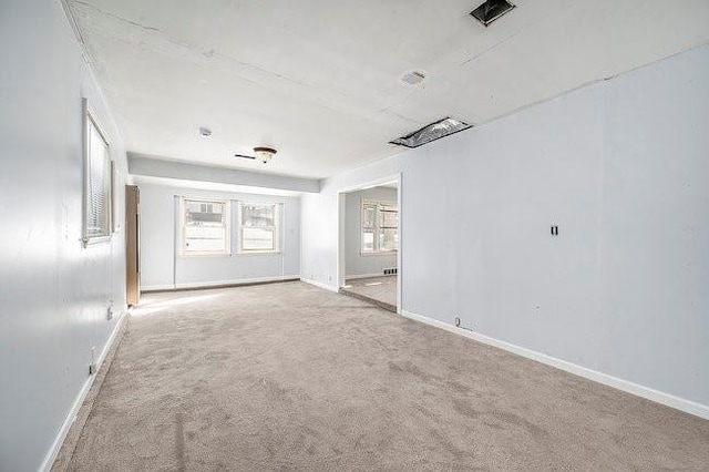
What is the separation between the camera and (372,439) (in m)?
1.71

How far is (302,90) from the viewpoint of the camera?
261 centimetres

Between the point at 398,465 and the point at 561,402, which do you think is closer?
the point at 398,465

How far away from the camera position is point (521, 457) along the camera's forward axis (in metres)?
1.59

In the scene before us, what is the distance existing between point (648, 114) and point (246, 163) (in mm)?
5276

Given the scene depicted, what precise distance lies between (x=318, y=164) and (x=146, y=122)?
8.67ft

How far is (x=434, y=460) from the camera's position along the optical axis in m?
1.56

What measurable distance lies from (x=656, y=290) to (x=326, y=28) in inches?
120

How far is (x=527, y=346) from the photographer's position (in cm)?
290

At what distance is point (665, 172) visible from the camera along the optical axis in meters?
2.13

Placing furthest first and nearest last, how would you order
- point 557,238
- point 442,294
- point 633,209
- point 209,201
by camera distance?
point 209,201
point 442,294
point 557,238
point 633,209

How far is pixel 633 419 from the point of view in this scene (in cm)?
193

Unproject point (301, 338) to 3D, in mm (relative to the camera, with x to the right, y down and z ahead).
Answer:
(-629, 1225, 3393)

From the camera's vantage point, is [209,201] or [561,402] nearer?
[561,402]

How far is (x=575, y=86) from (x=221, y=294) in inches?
247

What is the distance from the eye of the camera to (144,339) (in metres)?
3.28

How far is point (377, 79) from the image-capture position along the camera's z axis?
2.42 m

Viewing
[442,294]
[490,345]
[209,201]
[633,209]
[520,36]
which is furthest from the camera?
[209,201]

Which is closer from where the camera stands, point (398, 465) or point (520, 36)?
point (398, 465)

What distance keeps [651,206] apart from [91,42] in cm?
430

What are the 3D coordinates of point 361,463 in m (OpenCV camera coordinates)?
(0.04, 1.23, 1.53)

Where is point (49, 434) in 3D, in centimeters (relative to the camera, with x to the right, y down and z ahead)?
(-155, 101, 145)

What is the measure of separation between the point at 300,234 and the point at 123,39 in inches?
234
